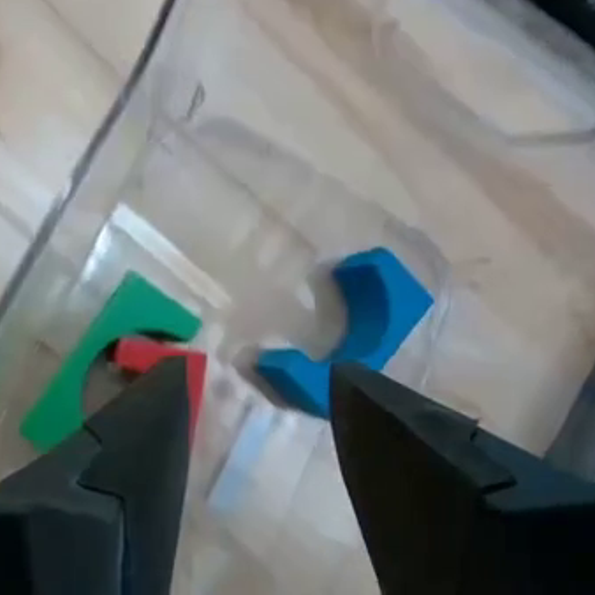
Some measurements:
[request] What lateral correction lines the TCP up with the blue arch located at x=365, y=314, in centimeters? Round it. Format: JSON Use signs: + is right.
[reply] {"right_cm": 5}
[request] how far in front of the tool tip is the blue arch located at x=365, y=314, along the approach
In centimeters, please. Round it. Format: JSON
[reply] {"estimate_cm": 11}
